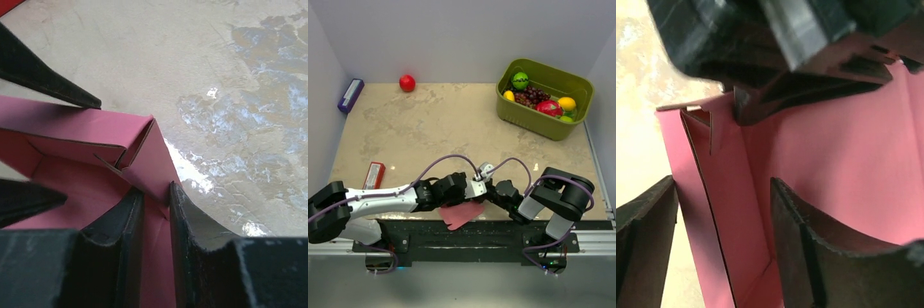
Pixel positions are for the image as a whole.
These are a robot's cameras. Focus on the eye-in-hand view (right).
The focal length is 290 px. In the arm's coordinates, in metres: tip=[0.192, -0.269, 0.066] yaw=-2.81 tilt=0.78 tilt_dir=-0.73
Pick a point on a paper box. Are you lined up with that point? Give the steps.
Paper box: pixel (720, 198)
Where the gripper would land if lowered straight down: (723, 182)
Gap right in the image ~ -0.007 m
Gap up in the image ~ -0.014 m
Image right, in the arm's axes = (cos(yaw), sin(yaw)) = (cos(-2.81), sin(-2.81)) = (-0.946, -0.326)
Image up, in the arm's axes = (-sin(yaw), cos(yaw)) = (0.326, -0.946)
Move = gap right * image right + gap up * image up = -0.007 * (-0.946, -0.326) + (-0.014) * (0.326, -0.946) = (0.002, 0.016) m
Goal = tip + move = (0.192, -0.269) + (0.002, 0.016) = (0.194, -0.253) m
Distance to move = sqrt(0.002**2 + 0.016**2) = 0.016 m
Lined up (within 0.02 m)? 0.016 < 0.02, so yes
